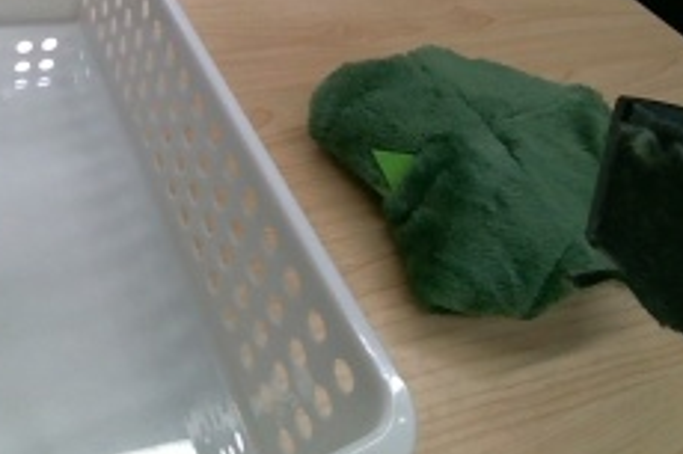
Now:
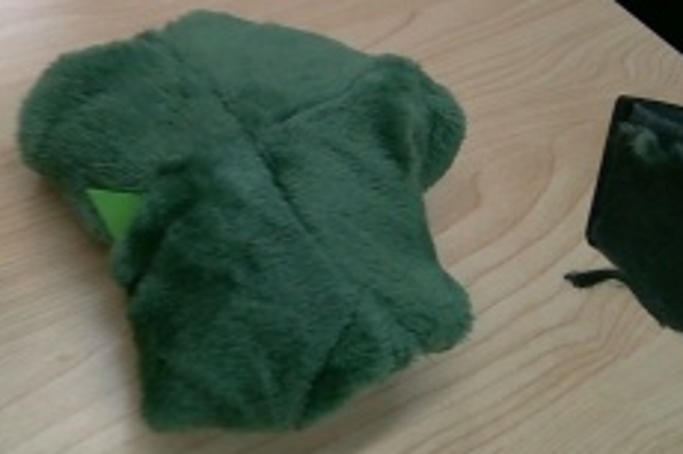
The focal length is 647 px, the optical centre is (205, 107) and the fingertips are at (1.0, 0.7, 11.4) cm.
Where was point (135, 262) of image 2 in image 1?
[410, 198]
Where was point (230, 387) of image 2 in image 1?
[487, 278]
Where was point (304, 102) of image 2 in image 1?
[524, 107]
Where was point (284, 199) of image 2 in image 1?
[518, 165]
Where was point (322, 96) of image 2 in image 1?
[536, 105]
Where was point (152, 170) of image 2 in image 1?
[423, 139]
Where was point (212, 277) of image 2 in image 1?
[473, 207]
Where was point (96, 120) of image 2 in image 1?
[376, 106]
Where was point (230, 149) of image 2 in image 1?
[476, 131]
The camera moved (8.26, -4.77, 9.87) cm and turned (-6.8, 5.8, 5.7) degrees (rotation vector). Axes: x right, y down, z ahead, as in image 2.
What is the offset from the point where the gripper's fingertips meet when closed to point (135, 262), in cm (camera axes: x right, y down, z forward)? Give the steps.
Match in image 1: (410, 198)
Lens distortion: small
Without the rotation = (410, 198) rotated by (6.8, -5.8, -5.7) degrees = (343, 102)
Disparity in x = 343 - 135 = 208 px
Pixels from centre = 343 - 205 = 138 px
Depth = (focal length · move right - pixels from centre · move ahead) / disparity = (647 · 8.26 - 138 · 9.87) / 208 = (5344.22 - 1362.06) / 208 = 3982.16 / 208 = 19.1 cm
Right of the camera = (x - centre x) · depth / focal length = (135 - 205) · 19.1 / 647 = -2.1 cm
Down from the camera = (y - centre y) · depth / focal length = (262 - 107) · 19.1 / 647 = 4.6 cm
From the fingertips = (right, down, depth) - fingertips = (-2.1, 4.6, 19.1) - (1.0, 0.7, 11.4) = (-3.1, 3.9, 7.7) cm
Between the fingers? no
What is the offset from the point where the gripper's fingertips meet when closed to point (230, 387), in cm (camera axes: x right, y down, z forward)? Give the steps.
Match in image 1: (487, 278)
Lens distortion: small
Without the rotation = (487, 278) rotated by (6.8, -5.8, -5.7) degrees = (418, 169)
Disparity in y = 169 - 387 = -218 px
Pixels from centre = 169 - 107 = 62 px
Depth = (focal length · move down - pixels from centre · move ahead) / disparity = (647 · (-4.77) - 62 · 9.87) / (-218) = (-3086.19 - 611.94) / (-218) = -3698.13 / (-218) = 17.0 cm
Right of the camera = (x - centre x) · depth / focal length = (230 - 205) · 17.0 / 647 = 0.7 cm
Down from the camera = (y - centre y) · depth / focal length = (387 - 107) · 17.0 / 647 = 7.4 cm
From the fingertips = (right, down, depth) - fingertips = (0.7, 7.4, 17.0) - (1.0, 0.7, 11.4) = (-0.3, 6.7, 5.6) cm
Between the fingers? no
